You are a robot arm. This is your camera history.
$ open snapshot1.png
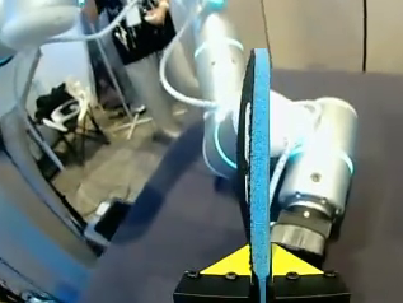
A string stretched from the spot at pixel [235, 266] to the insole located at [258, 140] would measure 49 millimeters.
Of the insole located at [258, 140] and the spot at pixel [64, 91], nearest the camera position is the insole located at [258, 140].
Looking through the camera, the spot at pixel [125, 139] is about 2319 millimeters away.
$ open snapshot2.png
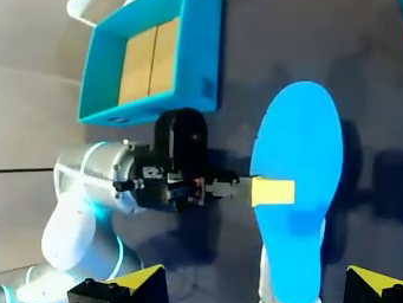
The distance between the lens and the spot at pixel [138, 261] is 373 millimeters.
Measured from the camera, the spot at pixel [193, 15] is 454 millimeters away.
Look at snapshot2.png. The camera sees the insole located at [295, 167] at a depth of 218 millimeters.
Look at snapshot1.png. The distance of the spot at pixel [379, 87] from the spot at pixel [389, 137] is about 227 millimeters.
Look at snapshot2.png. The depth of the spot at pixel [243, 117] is 497 millimeters.
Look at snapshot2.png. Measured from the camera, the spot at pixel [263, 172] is 235 millimeters away.
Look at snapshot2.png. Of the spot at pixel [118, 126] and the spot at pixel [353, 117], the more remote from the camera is the spot at pixel [118, 126].
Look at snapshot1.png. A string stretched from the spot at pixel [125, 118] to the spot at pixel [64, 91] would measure 697 millimeters.
